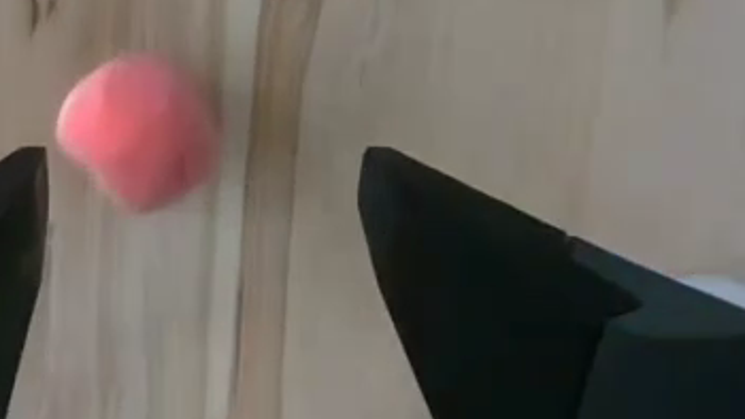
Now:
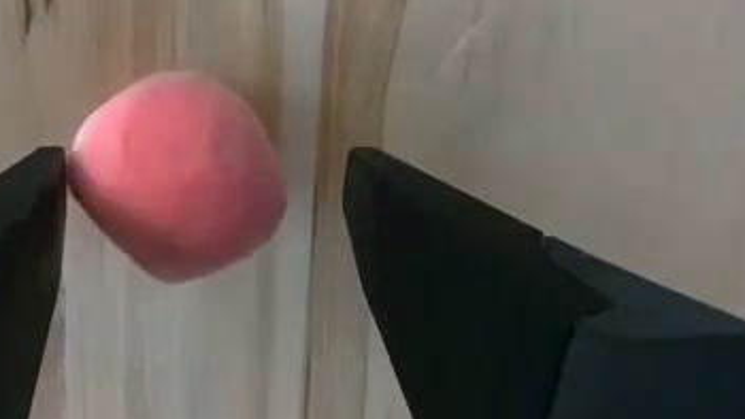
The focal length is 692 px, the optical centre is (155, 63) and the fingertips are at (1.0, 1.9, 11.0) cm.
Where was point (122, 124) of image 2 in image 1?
[103, 95]
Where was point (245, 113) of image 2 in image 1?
[194, 92]
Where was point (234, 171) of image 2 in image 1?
[184, 131]
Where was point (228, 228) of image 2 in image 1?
[179, 170]
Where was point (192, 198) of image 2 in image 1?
[151, 153]
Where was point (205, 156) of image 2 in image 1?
[160, 123]
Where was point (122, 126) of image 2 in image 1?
[102, 97]
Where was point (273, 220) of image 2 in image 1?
[213, 170]
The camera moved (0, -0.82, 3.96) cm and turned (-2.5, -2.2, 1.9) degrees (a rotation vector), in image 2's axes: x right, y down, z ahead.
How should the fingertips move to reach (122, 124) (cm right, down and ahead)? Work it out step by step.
In image 1: (103, 95)
Lens distortion: small
Corrected for the turn = (103, 95) rotated by (2.5, 2.2, -1.9) degrees = (130, 66)
Shift in y = 66 - 124 = -58 px
Pixels from centre = 66 - 63 = 3 px
Depth = (focal length * move down - pixels from centre * move ahead) / shift = (692 * (-0.82) - 3 * 3.96) / (-58) = (-567.44 - 11.88) / (-58) = -579.32 / (-58) = 10.0 cm
Right of the camera = (x - centre x) * depth / focal length = (122 - 155) * 10.0 / 692 = -0.5 cm
Down from the camera = (y - centre y) * depth / focal length = (124 - 63) * 10.0 / 692 = 0.9 cm
Offset = (right, down, depth) - fingertips = (-0.5, 0.9, 10.0) - (1.0, 1.9, 11.0) = (-1.5, -1.0, -1.0) cm
Between the fingers? maybe
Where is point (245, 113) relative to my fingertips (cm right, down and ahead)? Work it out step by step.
In image 1: (194, 92)
Lens distortion: small
Corrected for the turn = (194, 92) rotated by (2.5, 2.2, -1.9) degrees = (221, 60)
Shift in y = 60 - 113 = -53 px
Pixels from centre = 60 - 63 = -3 px
Depth = (focal length * move down - pixels from centre * move ahead) / shift = (692 * (-0.82) - (-3) * 3.96) / (-53) = (-567.44 - (-11.88)) / (-53) = -555.56 / (-53) = 10.5 cm
Right of the camera = (x - centre x) * depth / focal length = (245 - 155) * 10.5 / 692 = 1.4 cm
Down from the camera = (y - centre y) * depth / focal length = (113 - 63) * 10.5 / 692 = 0.8 cm
Offset = (right, down, depth) - fingertips = (1.4, 0.8, 10.5) - (1.0, 1.9, 11.0) = (0.4, -1.1, -0.5) cm
Between the fingers? maybe
